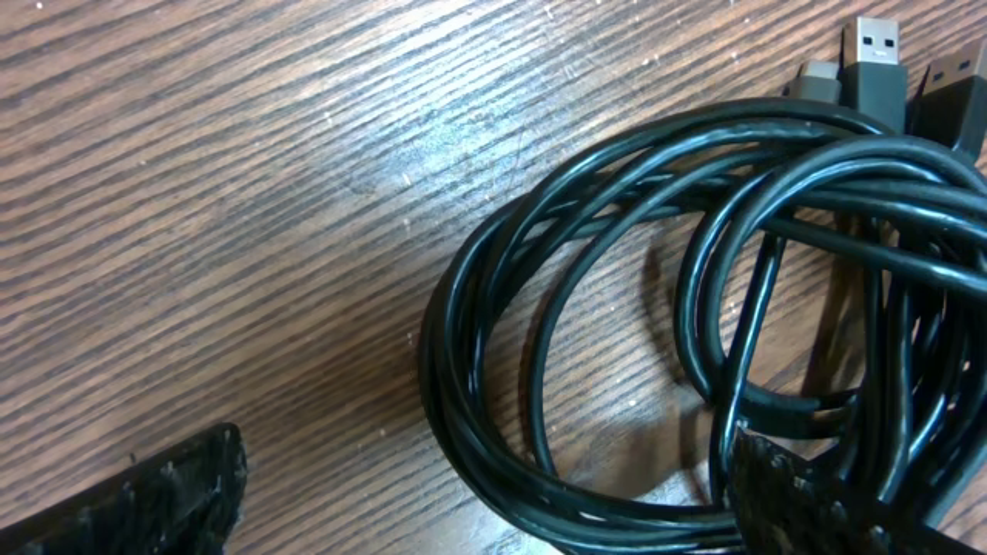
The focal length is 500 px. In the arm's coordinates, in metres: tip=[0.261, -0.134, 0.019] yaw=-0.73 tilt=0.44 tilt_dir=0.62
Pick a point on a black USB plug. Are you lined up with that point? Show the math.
Black USB plug: at (872, 77)
Spot straight below the gripper: (485, 436)
Gap right in the picture ≈ 0.097 m
Gap up in the picture ≈ 0.083 m
Picture right, in the arm's axes = (cos(yaw), sin(yaw)) = (cos(-0.73), sin(-0.73)) = (0.745, -0.667)
Picture up, in the arm's axes = (-sin(yaw), cos(yaw)) = (0.667, 0.745)
Move = gap right × picture right + gap up × picture up = 0.097 × (0.745, -0.667) + 0.083 × (0.667, 0.745) = (0.128, -0.003) m
Goal = tip + move = (0.261, -0.134) + (0.128, -0.003) = (0.389, -0.137) m
Distance to move = √(0.128² + (-0.003)²) = 0.128 m
Lined up (within 0.02 m)? 0.128 ≥ 0.02, so no
